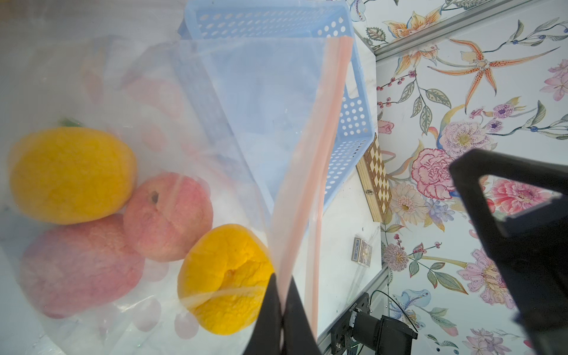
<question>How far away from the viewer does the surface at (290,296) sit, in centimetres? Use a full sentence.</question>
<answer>The distance between the lens and the surface at (290,296) is 7.8 cm.</answer>
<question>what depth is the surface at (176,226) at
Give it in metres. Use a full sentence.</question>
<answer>The surface at (176,226) lies at roughly 0.136 m from the camera.</answer>
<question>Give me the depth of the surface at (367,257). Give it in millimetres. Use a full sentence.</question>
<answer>Looking through the camera, the surface at (367,257) is about 560 mm away.</answer>
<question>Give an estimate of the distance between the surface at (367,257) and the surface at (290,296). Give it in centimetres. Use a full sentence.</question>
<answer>A string stretched from the surface at (367,257) to the surface at (290,296) would measure 56.7 cm.</answer>
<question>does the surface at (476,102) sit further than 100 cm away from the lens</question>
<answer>No.</answer>
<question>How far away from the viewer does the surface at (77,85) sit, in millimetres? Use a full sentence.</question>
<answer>Along the camera's viewing axis, the surface at (77,85) is 161 mm out.</answer>
